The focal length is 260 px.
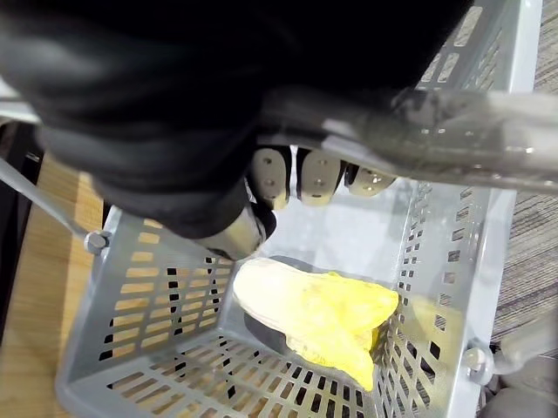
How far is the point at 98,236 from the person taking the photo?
8.40 inches

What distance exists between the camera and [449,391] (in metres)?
0.13

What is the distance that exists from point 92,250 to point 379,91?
23.4 cm

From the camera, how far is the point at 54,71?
4.0 cm

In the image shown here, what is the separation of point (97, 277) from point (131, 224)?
49 mm

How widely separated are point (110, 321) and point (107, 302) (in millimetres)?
18

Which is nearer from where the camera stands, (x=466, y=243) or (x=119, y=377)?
(x=466, y=243)

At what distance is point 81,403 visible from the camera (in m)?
0.19

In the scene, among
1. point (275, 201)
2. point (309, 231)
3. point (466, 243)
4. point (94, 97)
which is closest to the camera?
point (94, 97)

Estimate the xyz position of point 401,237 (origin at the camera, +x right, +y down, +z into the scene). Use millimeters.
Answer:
(162, 23, 329)

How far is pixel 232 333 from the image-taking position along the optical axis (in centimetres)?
35.6

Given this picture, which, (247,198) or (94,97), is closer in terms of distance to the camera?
(94,97)

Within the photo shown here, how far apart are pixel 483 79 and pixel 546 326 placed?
164 mm

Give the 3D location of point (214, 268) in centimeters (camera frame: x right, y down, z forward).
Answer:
(-7.4, 6.4, 34.2)

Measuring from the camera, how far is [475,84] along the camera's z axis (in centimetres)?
19.2

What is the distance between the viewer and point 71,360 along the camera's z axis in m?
0.20

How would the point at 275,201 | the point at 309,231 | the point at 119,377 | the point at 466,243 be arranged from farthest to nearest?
the point at 309,231 → the point at 119,377 → the point at 466,243 → the point at 275,201

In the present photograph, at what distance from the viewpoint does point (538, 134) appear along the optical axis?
4.8 centimetres

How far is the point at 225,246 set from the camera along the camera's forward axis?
93 millimetres

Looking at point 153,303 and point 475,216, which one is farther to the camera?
point 153,303

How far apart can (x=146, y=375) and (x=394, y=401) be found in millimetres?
215

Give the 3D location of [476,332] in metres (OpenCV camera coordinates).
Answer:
(0.101, 0.056, 0.130)
